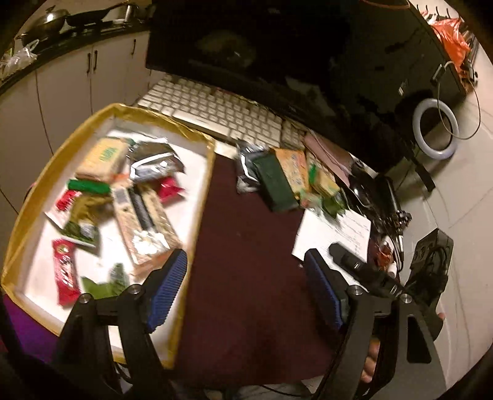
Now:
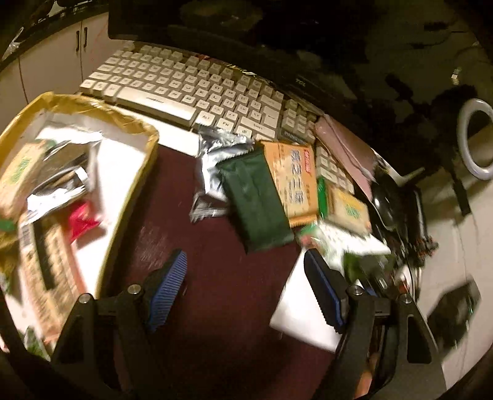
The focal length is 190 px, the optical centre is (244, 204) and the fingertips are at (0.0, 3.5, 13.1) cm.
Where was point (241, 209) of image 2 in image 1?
[268, 186]
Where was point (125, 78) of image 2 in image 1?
[174, 103]
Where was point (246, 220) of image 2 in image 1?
[271, 192]
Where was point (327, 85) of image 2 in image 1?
[312, 106]
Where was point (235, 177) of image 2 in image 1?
[262, 168]
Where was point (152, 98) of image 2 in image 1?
[199, 119]
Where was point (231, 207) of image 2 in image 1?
[261, 186]
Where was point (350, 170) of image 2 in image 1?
[331, 167]
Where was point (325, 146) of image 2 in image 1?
[312, 152]
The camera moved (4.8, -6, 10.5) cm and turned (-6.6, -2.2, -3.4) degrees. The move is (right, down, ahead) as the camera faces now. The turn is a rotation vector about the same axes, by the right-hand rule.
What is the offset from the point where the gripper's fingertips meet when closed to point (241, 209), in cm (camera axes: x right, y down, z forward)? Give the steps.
Same point in image 1: (268, 186)
Lens distortion: small
With the camera's turn undone = (268, 186) rotated by (6.6, 2.2, 3.4) degrees = (278, 165)
Shift in y = 165 - 209 = -44 px
Pixels from centre = 165 - 204 = -39 px
Depth = (focal length × move down - pixels from centre × move ahead) / shift = (190 × (-6) - (-39) × 10.5) / (-44) = (-1140 - (-409.5)) / (-44) = -730.5 / (-44) = 16.6 cm
Right of the camera = (x - centre x) × depth / focal length = (241 - 244) × 16.6 / 190 = -0.3 cm
Down from the camera = (y - centre y) × depth / focal length = (209 - 204) × 16.6 / 190 = 0.4 cm
Offset = (right, down, depth) - fingertips = (-0.3, 0.4, 16.6) - (0.0, 3.5, 13.1) = (-0.3, -3.1, 3.5) cm
Between the fingers? no
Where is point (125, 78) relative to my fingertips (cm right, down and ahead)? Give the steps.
Same point in image 1: (174, 103)
Lens distortion: too large to triangulate
Estimated depth ≈ 16.3 cm
Right of the camera ≈ -14.8 cm
Down from the camera ≈ -15.6 cm
Offset = (right, down, depth) - fingertips = (-14.8, -15.6, 16.3) - (0.0, 3.5, 13.1) = (-14.8, -19.1, 3.2) cm
Between the fingers? no
